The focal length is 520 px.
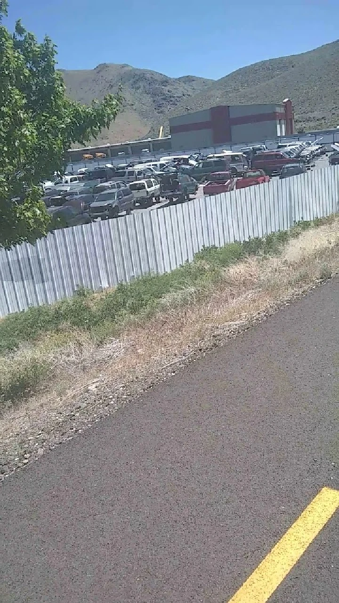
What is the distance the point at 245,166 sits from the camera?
43.3 metres

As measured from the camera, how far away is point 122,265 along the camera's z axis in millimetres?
13328

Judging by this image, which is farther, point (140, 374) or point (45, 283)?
point (45, 283)

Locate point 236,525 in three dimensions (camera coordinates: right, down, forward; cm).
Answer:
(45, 151, 350)

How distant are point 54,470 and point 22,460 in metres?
0.44

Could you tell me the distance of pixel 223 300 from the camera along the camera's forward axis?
31.9ft

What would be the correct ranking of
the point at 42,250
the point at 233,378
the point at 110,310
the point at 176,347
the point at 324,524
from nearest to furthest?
the point at 324,524
the point at 233,378
the point at 176,347
the point at 110,310
the point at 42,250

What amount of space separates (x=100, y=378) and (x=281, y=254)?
327 inches

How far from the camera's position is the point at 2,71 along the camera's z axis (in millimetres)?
6215

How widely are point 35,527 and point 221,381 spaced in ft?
8.97

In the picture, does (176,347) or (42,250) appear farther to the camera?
(42,250)

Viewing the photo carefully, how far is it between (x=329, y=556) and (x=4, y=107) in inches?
223

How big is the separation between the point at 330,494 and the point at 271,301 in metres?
5.42

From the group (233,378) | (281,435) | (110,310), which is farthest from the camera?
(110,310)

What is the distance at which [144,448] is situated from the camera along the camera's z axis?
459 cm

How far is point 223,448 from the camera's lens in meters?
4.45

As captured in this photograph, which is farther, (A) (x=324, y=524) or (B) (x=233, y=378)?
(B) (x=233, y=378)

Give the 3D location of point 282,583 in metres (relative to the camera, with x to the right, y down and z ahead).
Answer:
(0.66, 1.65, 3.02)

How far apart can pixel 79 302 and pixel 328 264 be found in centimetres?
539

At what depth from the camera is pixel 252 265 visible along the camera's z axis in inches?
483

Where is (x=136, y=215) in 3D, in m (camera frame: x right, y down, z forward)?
(-0.86, -2.22, 13.40)

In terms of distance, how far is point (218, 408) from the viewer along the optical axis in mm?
5195

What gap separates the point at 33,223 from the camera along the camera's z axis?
6703mm
